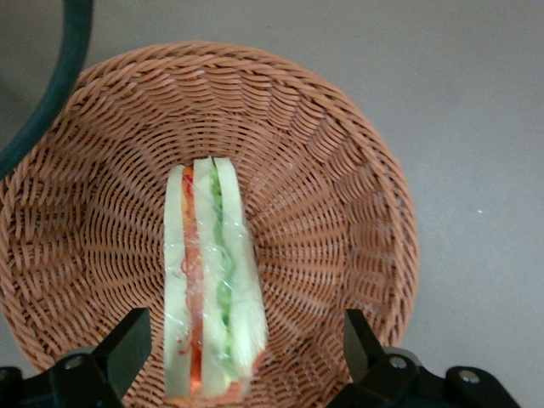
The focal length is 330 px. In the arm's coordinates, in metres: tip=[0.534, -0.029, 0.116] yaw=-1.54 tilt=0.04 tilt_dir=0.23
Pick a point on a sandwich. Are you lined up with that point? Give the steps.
Sandwich: pixel (216, 331)
Where the gripper would land: (252, 296)
Offset right in the picture ≈ -0.017 m
Offset up in the picture ≈ -0.010 m
Picture right, in the arm's axes = (cos(yaw), sin(yaw)) = (cos(-1.54), sin(-1.54)) = (0.031, -1.000)
Picture up, in the arm's axes = (-sin(yaw), cos(yaw)) = (1.000, 0.031)
Move = offset right × picture right + offset up × picture up = -0.017 × (0.031, -1.000) + (-0.010) × (1.000, 0.031) = (-0.011, 0.017) m
New position = tip + move = (0.534, -0.029) + (-0.011, 0.017) = (0.523, -0.012) m
Distance to move = √((-0.011)² + 0.017²) = 0.02025 m
Lined up (within 0.02 m)? 0.02025 ≥ 0.02, so no
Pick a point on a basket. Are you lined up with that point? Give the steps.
Basket: pixel (327, 200)
Where the gripper would land: (252, 296)
Offset right in the picture ≈ 0.054 m
Offset up in the picture ≈ 0.046 m
Picture right, in the arm's axes = (cos(yaw), sin(yaw)) = (cos(-1.54), sin(-1.54)) = (0.031, -1.000)
Picture up, in the arm's axes = (-sin(yaw), cos(yaw)) = (1.000, 0.031)
Move = offset right × picture right + offset up × picture up = 0.054 × (0.031, -1.000) + 0.046 × (1.000, 0.031) = (0.048, -0.053) m
New position = tip + move = (0.534, -0.029) + (0.048, -0.053) = (0.582, -0.082) m
Distance to move = √(0.048² + (-0.053)²) = 0.072 m
Lined up (within 0.02 m)? 0.072 ≥ 0.02, so no
